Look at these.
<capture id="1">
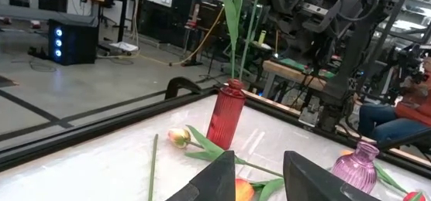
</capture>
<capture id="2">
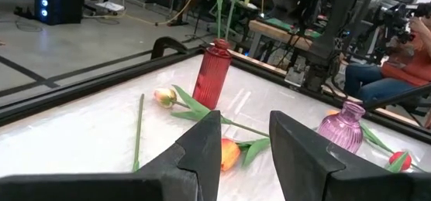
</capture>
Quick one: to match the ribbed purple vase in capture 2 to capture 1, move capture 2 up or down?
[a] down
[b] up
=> a
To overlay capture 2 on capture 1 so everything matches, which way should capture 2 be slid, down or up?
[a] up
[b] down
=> b
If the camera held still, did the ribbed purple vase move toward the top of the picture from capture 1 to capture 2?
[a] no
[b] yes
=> b
